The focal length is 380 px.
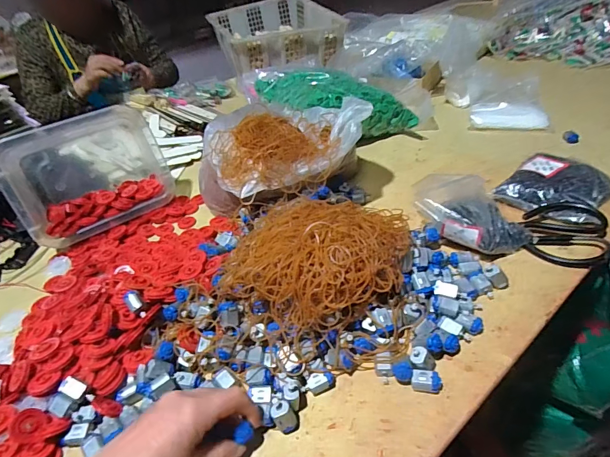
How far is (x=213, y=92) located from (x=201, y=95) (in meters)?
0.04

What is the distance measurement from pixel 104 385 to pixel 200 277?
15.1 cm

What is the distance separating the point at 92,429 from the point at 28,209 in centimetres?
38.9

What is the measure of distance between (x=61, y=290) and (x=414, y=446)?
1.649 feet

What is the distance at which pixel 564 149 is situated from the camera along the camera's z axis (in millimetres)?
722

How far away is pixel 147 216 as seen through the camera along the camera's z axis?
0.68 metres

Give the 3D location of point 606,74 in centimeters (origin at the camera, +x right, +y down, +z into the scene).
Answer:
(73.2, -37.5, 91.9)

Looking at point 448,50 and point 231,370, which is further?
point 448,50

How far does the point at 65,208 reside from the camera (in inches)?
25.68

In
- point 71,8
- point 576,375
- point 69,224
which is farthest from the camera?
point 71,8

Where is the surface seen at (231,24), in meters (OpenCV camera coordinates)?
(-0.255, -0.714, 1.322)

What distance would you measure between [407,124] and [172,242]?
51.1 centimetres

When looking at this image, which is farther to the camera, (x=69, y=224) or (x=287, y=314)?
(x=69, y=224)

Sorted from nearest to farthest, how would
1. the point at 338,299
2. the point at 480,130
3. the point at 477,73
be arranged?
the point at 338,299, the point at 480,130, the point at 477,73

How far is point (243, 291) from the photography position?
44.1 centimetres

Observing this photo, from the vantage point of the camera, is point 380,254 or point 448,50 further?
point 448,50

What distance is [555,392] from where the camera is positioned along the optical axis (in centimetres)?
59.3

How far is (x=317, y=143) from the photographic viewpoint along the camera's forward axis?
1.907ft

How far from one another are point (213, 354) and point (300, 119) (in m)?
0.41

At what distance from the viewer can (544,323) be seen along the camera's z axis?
1.352ft

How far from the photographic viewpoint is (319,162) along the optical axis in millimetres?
551

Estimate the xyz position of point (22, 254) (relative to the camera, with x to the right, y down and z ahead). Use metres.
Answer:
(-0.483, 0.045, 0.647)

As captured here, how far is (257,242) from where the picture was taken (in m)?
0.46
